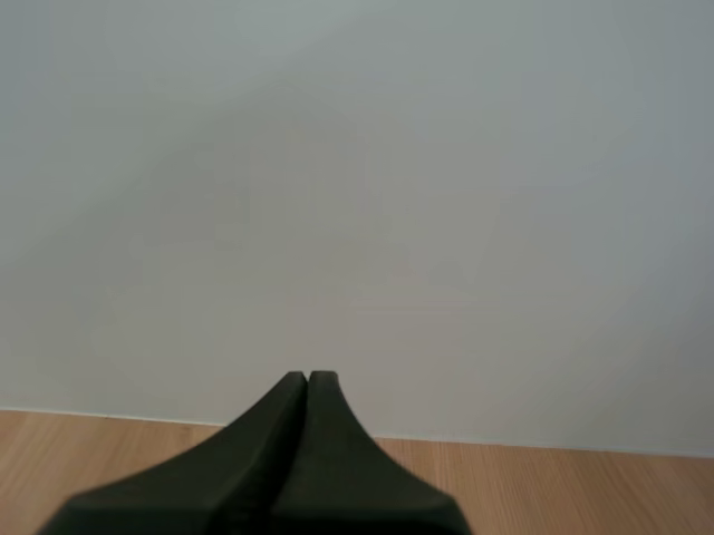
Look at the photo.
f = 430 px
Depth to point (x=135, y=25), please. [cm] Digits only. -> 22.0
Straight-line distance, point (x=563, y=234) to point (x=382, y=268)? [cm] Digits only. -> 12.2
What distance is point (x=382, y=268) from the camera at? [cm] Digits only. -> 29.3
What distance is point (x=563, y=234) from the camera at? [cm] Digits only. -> 28.4
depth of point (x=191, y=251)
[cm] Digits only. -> 28.3
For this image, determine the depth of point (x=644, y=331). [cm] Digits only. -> 32.5
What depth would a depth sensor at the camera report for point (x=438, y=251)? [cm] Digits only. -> 28.8
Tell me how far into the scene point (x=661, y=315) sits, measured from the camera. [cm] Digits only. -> 31.8
